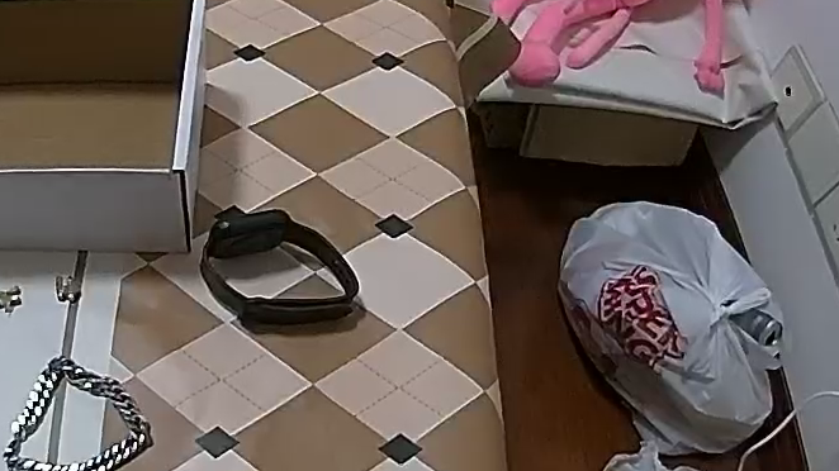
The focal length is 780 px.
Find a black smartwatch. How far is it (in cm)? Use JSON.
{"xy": [242, 233], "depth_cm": 36.8}
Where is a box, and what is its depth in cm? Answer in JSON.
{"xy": [3, 119], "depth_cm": 41.9}
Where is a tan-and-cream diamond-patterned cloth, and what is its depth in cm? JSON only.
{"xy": [333, 108], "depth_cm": 44.4}
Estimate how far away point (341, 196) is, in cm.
41.7
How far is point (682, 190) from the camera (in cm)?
97.9
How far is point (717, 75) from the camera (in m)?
0.824
